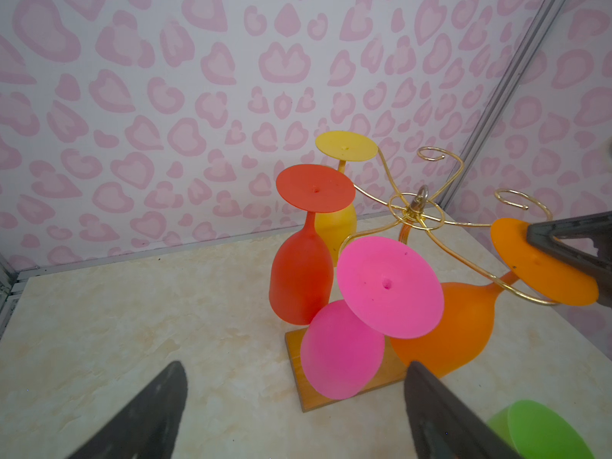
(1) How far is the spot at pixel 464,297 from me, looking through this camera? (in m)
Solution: Around 0.261 meters.
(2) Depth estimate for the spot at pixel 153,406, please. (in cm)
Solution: Somewhere near 7.2 centimeters.
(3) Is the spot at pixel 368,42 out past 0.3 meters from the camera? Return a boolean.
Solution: True
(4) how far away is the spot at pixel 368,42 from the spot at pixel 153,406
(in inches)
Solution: It comes to 24.6 inches.
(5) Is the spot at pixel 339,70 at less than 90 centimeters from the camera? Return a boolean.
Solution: True
